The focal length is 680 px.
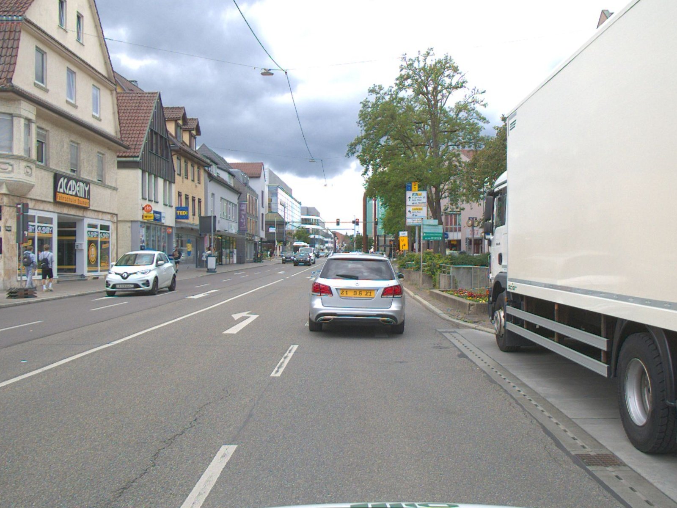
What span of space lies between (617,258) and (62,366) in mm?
6783

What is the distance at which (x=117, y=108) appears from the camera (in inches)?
1499

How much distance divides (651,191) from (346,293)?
7303 millimetres

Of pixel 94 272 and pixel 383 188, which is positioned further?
pixel 383 188

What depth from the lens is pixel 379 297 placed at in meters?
11.9

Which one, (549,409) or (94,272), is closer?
(549,409)

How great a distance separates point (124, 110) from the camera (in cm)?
4597

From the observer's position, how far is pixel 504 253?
10.8m

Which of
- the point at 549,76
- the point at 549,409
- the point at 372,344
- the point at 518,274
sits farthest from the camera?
the point at 372,344

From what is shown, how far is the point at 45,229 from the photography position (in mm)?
29737

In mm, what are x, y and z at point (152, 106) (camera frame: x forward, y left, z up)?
(46113, 12354, 9345)

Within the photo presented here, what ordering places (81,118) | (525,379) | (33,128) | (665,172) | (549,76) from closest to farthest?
1. (665,172)
2. (549,76)
3. (525,379)
4. (33,128)
5. (81,118)

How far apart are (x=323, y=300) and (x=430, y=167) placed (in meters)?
44.6

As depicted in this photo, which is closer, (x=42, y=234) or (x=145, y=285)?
(x=145, y=285)

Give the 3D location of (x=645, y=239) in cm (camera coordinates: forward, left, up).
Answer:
(524, -240, 11)

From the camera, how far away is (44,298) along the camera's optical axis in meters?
22.7

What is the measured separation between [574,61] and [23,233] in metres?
25.7

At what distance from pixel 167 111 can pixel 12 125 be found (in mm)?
28316

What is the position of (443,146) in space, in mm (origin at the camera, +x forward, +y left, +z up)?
(53746, -8303, 8088)

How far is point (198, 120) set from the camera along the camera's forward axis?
5862 centimetres

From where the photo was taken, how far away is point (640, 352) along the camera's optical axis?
5467mm

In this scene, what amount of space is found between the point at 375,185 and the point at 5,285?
31.1m

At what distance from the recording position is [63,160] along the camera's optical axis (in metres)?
31.5
